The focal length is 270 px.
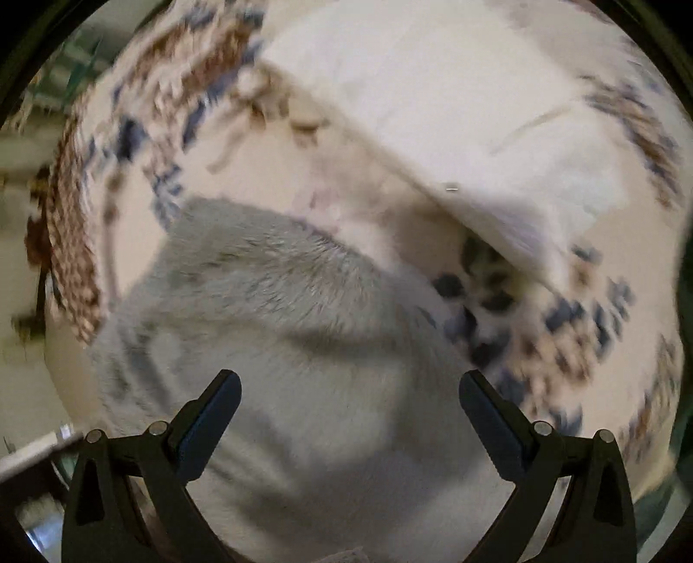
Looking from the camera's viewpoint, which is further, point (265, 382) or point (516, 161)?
point (265, 382)

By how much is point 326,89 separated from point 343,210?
90 mm

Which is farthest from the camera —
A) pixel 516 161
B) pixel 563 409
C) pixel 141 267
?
pixel 141 267

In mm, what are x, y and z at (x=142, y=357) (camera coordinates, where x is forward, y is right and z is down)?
(183, -186, 56)

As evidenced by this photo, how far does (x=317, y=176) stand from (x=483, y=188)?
4.02 inches

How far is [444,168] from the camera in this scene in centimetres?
13.5

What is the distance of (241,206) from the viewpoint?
0.532ft

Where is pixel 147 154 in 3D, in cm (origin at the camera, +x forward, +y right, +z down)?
(16.8, -18.7, -13.2)

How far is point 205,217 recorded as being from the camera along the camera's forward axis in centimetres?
16.5

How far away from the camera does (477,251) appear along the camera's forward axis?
0.491ft

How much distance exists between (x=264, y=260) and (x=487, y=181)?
145 mm

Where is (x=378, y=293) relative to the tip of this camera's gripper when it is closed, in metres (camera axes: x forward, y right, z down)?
(0.027, 0.018, -0.036)

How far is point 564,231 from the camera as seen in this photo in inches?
4.76

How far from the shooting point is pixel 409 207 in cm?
15.4

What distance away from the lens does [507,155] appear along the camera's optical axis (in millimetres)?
119

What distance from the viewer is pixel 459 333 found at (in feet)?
0.51

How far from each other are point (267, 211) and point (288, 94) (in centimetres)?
9.0

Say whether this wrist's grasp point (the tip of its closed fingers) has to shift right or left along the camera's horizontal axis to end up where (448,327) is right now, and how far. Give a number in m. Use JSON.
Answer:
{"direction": "right", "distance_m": 0.062}

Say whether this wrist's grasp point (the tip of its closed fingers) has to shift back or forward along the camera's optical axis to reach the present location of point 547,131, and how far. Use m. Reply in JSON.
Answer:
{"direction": "back", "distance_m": 0.023}

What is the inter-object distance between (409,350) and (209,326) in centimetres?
14.0

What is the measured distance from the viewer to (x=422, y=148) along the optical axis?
0.14 meters

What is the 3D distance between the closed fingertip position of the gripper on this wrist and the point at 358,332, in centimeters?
3.2

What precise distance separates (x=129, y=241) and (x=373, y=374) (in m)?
0.24

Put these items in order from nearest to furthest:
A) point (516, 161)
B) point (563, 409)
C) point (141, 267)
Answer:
1. point (516, 161)
2. point (563, 409)
3. point (141, 267)

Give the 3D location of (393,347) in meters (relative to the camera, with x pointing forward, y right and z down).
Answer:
(0.158, 0.027, 0.031)

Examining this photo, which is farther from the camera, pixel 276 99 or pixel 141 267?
pixel 141 267

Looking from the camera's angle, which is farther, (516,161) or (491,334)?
(491,334)
